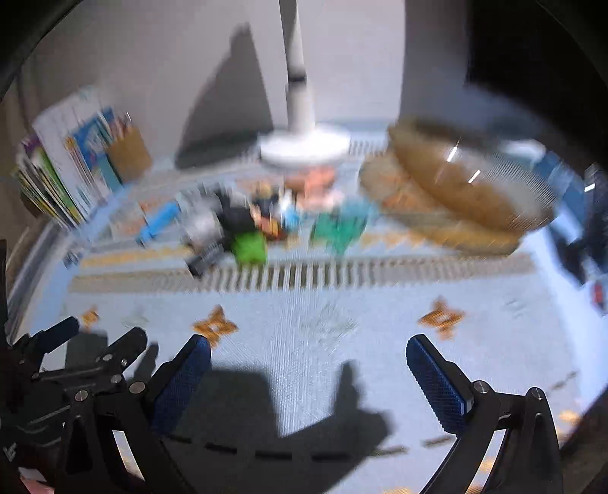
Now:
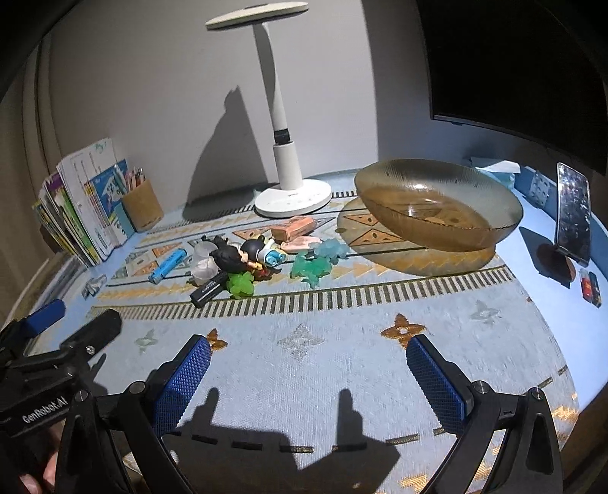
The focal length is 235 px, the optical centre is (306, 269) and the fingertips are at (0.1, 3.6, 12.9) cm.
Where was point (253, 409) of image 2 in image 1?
[277, 411]
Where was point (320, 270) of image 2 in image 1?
[348, 236]
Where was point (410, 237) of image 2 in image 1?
[444, 207]
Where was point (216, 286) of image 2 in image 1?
[217, 249]
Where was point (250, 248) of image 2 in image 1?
[262, 202]
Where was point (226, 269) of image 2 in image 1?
[231, 229]
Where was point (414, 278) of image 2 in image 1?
[452, 254]
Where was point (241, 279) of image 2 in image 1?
[251, 244]
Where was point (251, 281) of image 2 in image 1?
[263, 245]
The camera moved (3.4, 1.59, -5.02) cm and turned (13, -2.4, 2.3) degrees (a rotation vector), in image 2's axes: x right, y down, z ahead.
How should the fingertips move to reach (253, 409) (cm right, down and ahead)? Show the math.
Match in image 1: (277, 411)
Lens distortion: noticeable, but triangulation still works here
Corrected for the turn = (277, 411) rotated by (-13, 2.4, -2.3) degrees = (290, 497)
Parallax in y = 497 − 409 = 88 px
Pixels from centre = 497 − 269 = 228 px
Depth = (focal length × move down − pixels from centre × move ahead) / parallax = (235 × 1.59 − 228 × (-5.02)) / 88 = (373.65 − (-1144.56)) / 88 = 1518.21 / 88 = 17.3 cm
Right of the camera ≈ -4.5 cm
Down from the camera ≈ 12.0 cm
Offset = (right, down, depth) − fingertips = (-4.5, 12.0, 17.3) − (0.1, 3.6, 12.9) = (-4.6, 8.4, 4.4) cm
Between the fingers? no
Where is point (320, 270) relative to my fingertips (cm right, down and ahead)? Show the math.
Match in image 1: (348, 236)
Lens distortion: small
Corrected for the turn = (348, 236) rotated by (-13, 2.4, -2.3) degrees = (358, 288)
Parallax in x = 358 − 320 = 38 px
Pixels from centre = 358 − 306 = 52 px
Depth = (focal length × move right − pixels from centre × move ahead) / parallax = (235 × 3.4 − 52 × (-5.02)) / 38 = (799 − (-261.04)) / 38 = 1060.04 / 38 = 27.9 cm
Right of the camera = (x − centre x) × depth / focal length = (320 − 306) × 27.9 / 235 = 1.7 cm
Down from the camera = (y − centre y) × depth / focal length = (270 − 269) × 27.9 / 235 = 0.1 cm
Offset = (right, down, depth) − fingertips = (1.7, 0.1, 27.9) − (0.1, 3.6, 12.9) = (1.6, -3.5, 15.0) cm
Between the fingers? no
